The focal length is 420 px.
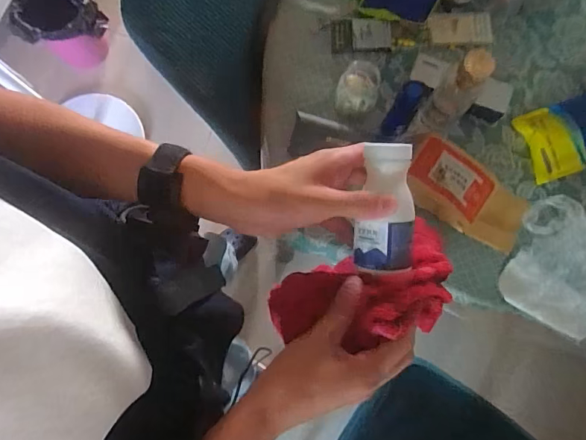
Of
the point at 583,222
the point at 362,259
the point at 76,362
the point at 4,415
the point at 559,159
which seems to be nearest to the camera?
the point at 4,415

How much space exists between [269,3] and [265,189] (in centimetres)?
56.9

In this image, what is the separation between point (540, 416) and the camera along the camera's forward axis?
1.324 m

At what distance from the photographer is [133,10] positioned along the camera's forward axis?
1.977 feet

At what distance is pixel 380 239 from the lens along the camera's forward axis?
33.6 centimetres

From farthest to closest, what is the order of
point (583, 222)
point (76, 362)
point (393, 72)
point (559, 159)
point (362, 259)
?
point (393, 72), point (559, 159), point (583, 222), point (362, 259), point (76, 362)

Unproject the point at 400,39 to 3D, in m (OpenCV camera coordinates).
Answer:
(0.185, -0.310, 0.715)

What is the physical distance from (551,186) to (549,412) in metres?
1.005

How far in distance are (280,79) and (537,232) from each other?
473 millimetres

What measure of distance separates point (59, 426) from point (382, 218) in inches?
10.13

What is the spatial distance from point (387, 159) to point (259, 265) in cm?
101.2

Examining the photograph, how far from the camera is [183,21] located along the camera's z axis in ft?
2.106

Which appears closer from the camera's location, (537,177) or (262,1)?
(537,177)

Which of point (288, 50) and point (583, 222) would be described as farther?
point (288, 50)

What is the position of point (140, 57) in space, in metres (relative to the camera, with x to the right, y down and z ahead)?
(-0.588, -0.628, 1.602)

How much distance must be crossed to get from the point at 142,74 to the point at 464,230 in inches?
56.24

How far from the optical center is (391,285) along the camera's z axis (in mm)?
328

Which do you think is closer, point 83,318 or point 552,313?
point 83,318

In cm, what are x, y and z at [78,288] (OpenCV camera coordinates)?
(-14.0, 4.5, 27.2)

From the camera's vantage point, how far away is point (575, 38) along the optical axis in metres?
0.721

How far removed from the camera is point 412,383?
0.934 m

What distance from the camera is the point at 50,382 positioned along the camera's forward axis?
0.241 meters

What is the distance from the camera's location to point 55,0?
4.348ft
